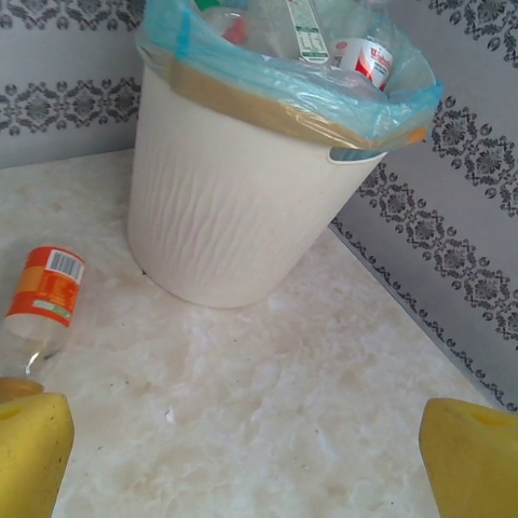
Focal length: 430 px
In the direction the fingers point, how far is the orange-labelled bottle located at (46, 285) ahead of the jaws? 27.2 cm
In this wrist-cam shot, is the orange-labelled bottle located at (46, 285) on the left or the right side of the fingers? left
